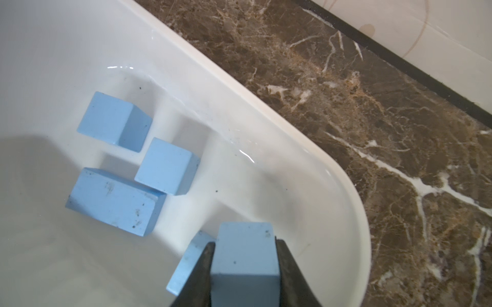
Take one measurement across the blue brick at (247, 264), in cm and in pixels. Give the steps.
Real size: about 3.0 cm
Edge pixels: (211, 264), (278, 264)
Size in pixels = 278 - 211 = 67 px
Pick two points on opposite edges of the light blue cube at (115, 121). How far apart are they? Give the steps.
Real size: about 3.0 cm
Edge pixels: (108, 142), (123, 100)
Size in pixels = sqrt((123 - 108)^2 + (142 - 100)^2) = 45 px
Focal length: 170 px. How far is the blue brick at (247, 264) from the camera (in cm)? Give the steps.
Distance = focal length * real size / size in pixels = 170 * 3.0 / 67 = 7.6 cm
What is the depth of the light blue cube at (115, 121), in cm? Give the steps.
Distance = focal length * real size / size in pixels = 170 * 3.0 / 45 = 11.3 cm
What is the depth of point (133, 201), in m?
0.126
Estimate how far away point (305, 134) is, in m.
0.163
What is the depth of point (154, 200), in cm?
12.8
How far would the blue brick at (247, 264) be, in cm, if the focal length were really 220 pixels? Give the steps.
Distance = focal length * real size / size in pixels = 220 * 3.0 / 67 = 9.9 cm
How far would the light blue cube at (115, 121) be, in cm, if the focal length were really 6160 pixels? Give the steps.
Distance = focal length * real size / size in pixels = 6160 * 3.0 / 45 = 410.7 cm
